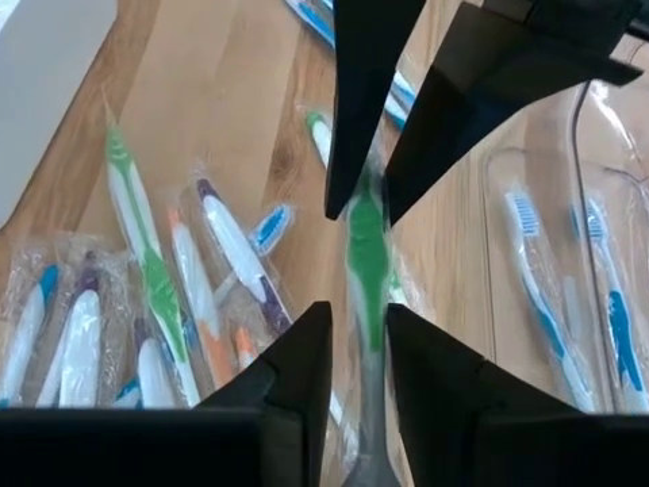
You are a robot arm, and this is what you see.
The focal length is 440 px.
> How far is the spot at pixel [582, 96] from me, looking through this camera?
Roughly 35.0 cm.
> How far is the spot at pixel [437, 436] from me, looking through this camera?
Roughly 7.2 cm.
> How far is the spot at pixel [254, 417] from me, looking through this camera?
Roughly 3.5 cm.
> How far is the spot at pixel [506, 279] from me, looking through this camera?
Roughly 27.5 cm.
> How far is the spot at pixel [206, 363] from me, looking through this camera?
Roughly 20.2 cm.
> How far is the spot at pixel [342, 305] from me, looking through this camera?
Roughly 24.2 cm.
